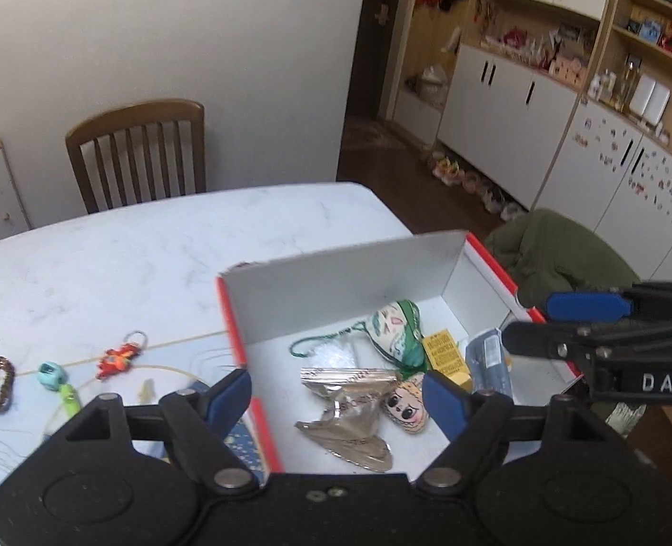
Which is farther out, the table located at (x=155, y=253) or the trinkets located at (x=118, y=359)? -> table
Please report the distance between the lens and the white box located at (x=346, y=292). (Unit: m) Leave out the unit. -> 0.38
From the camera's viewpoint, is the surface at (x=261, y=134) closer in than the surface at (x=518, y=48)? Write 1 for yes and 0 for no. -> 1
